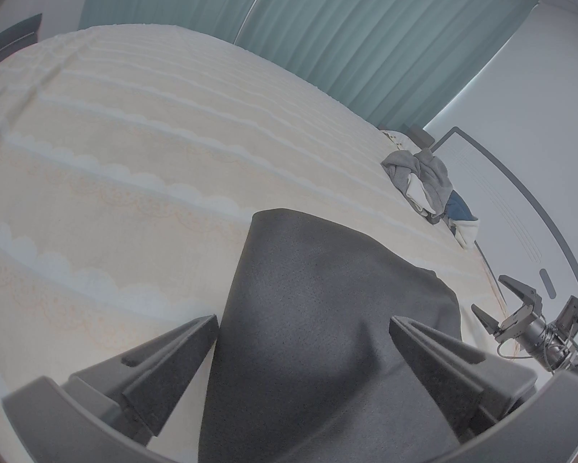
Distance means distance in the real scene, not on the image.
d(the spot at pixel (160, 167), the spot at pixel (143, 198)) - 3.3 cm.
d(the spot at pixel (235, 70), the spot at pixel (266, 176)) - 43.1 cm.
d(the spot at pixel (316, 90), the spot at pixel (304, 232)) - 102.1 cm.
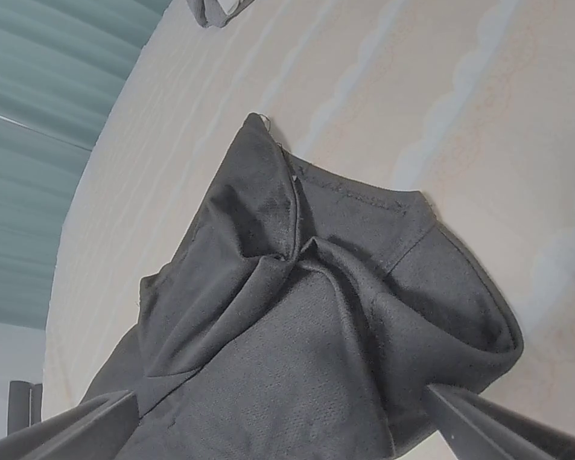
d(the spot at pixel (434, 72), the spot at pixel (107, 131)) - 122.1 cm.
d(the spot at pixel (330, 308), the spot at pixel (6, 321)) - 287.9 cm.
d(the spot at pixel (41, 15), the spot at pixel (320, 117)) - 166.6 cm.
